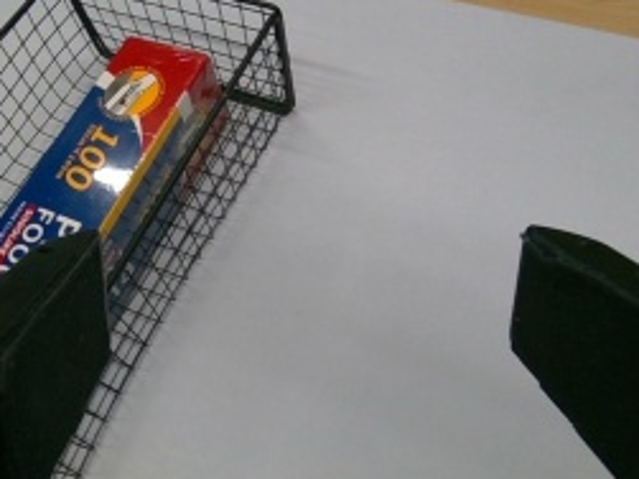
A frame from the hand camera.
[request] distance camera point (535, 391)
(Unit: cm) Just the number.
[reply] 26.0
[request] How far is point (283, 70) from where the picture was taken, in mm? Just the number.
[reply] 299
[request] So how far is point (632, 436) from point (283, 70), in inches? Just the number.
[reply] 10.2
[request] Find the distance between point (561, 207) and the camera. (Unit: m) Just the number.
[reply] 0.298
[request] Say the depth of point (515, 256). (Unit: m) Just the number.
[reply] 0.287
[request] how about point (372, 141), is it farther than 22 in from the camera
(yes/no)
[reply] No
